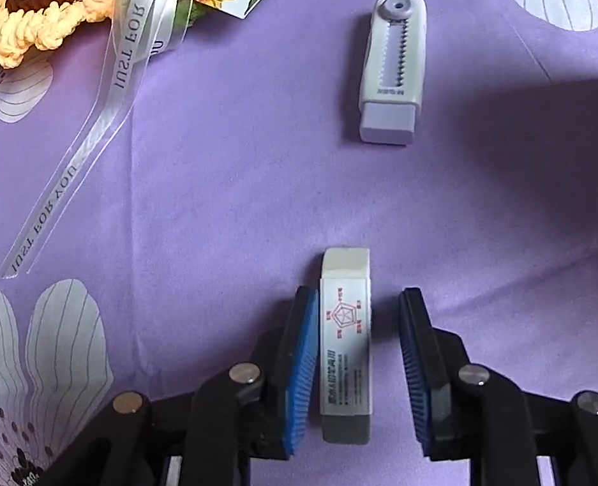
The spot at x=321, y=375 has a depth from the camera of 11.8 centimeters.
Comparing how far the spot at x=32, y=227 and the spot at x=491, y=352 are from the camera, the farther is the spot at x=32, y=227.
From the viewpoint of this photo, the spot at x=190, y=259 is 15.3 centimeters away.
The depth of the spot at x=532, y=246 is 12.1 centimeters.
Given the spot at x=245, y=350 and the spot at x=343, y=22, the farther one from the lens is the spot at x=343, y=22.
The spot at x=190, y=259 and the spot at x=32, y=227 sit about 11.5 centimeters from each other.
